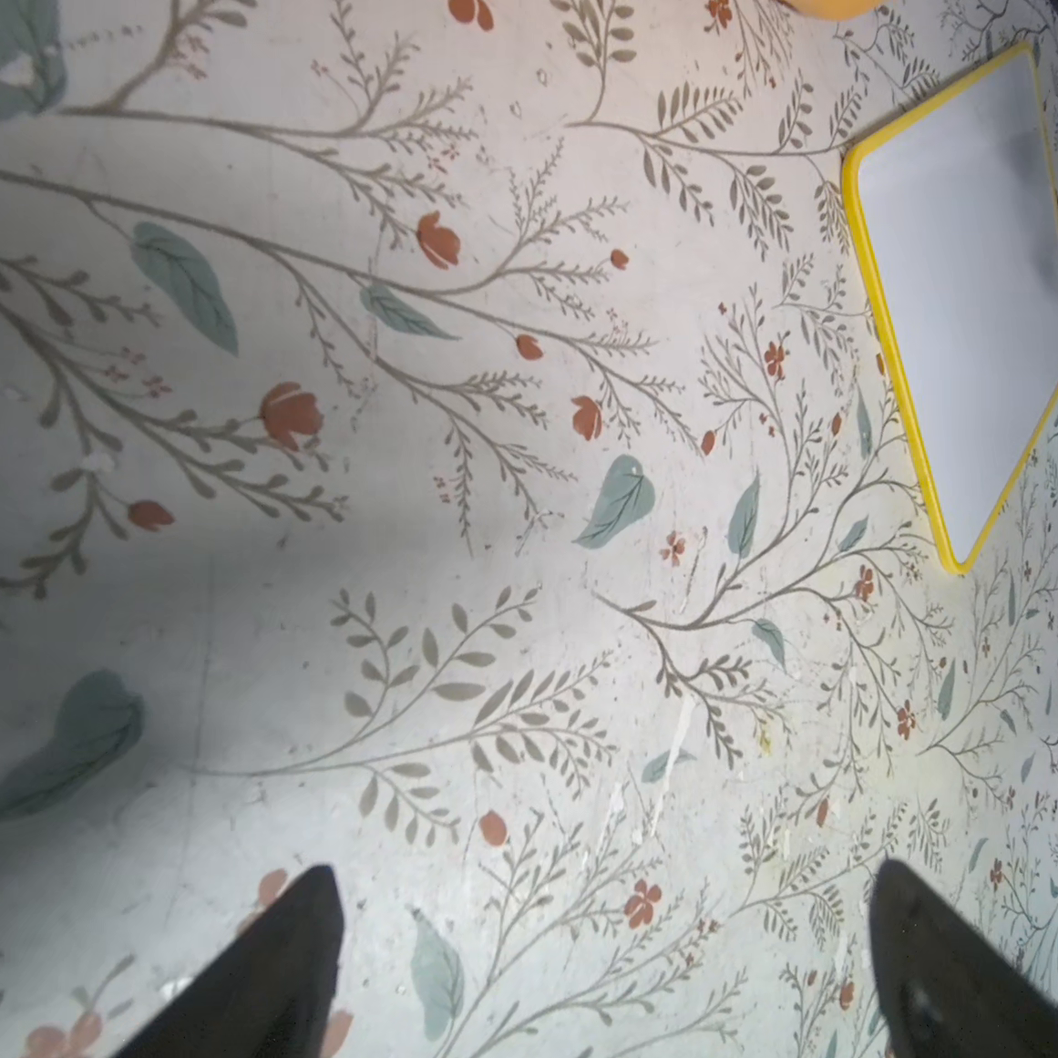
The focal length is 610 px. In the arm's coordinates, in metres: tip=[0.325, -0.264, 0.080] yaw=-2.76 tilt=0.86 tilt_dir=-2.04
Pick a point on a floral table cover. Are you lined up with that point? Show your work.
Floral table cover: at (319, 461)
Spot straight below the gripper: (424, 793)
Error right in the picture: about -0.025 m
Error up in the picture: about 0.069 m
Picture right, in the arm's axes = (cos(yaw), sin(yaw)) = (cos(-2.76), sin(-2.76)) = (-0.928, -0.372)
Picture up, in the arm's axes = (-sin(yaw), cos(yaw)) = (0.372, -0.928)
Move = error right * picture right + error up * picture up = -0.025 * (-0.928, -0.372) + 0.069 * (0.372, -0.928) = (0.049, -0.055) m
New position = tip + move = (0.325, -0.264) + (0.049, -0.055) = (0.374, -0.319) m
Distance to move = sqrt(0.049^2 + (-0.055)^2) = 0.074 m
Lined up (within 0.02 m)? 0.074 >= 0.02, so no
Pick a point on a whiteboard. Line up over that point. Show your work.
Whiteboard: at (950, 188)
Spot straight below the gripper: (424, 793)
Error right in the picture: about 0.295 m
Error up in the picture: about 0.248 m
Picture right, in the arm's axes = (cos(yaw), sin(yaw)) = (cos(-2.76), sin(-2.76)) = (-0.928, -0.372)
Picture up, in the arm's axes = (-sin(yaw), cos(yaw)) = (0.372, -0.928)
Move = error right * picture right + error up * picture up = 0.295 * (-0.928, -0.372) + 0.248 * (0.372, -0.928) = (-0.182, -0.340) m
New position = tip + move = (0.325, -0.264) + (-0.182, -0.340) = (0.143, -0.604) m
Distance to move = sqrt((-0.182)^2 + (-0.340)^2) = 0.386 m
Lined up to begin with (within 0.02 m)? 0.386 >= 0.02, so no
